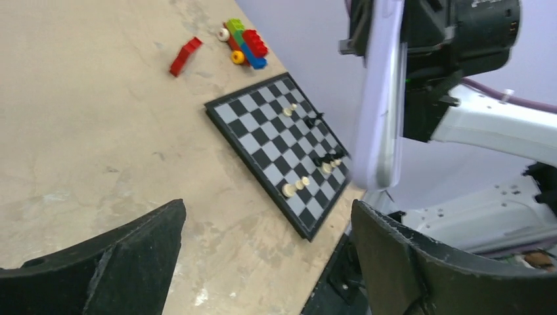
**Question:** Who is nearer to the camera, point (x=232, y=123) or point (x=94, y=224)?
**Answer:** Point (x=94, y=224)

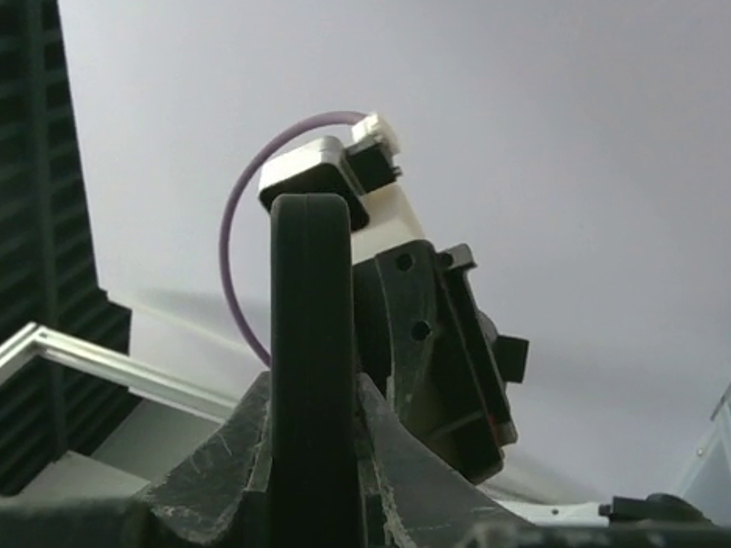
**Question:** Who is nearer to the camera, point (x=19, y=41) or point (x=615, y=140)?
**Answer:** Point (x=615, y=140)

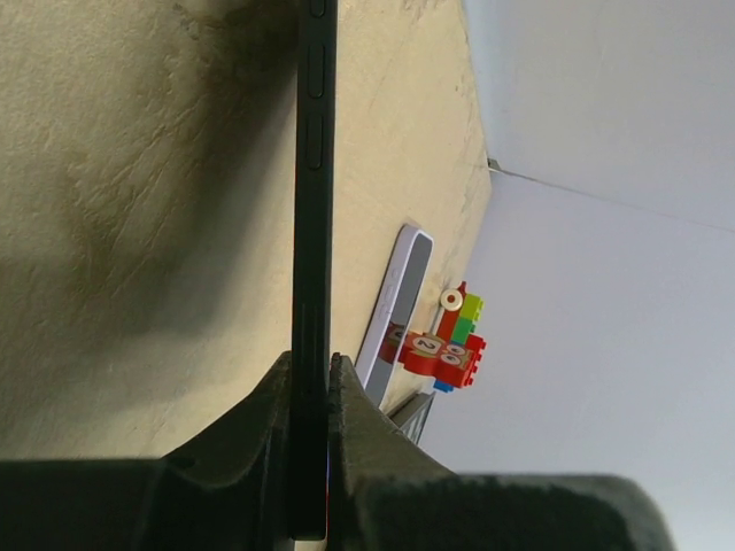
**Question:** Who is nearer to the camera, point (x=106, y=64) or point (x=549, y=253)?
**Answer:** Point (x=106, y=64)

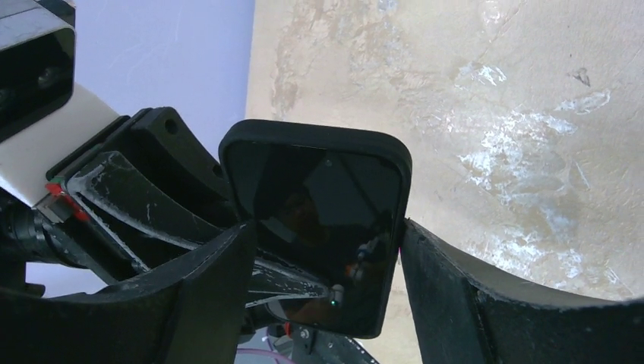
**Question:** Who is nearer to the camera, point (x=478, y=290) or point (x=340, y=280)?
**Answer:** Point (x=478, y=290)

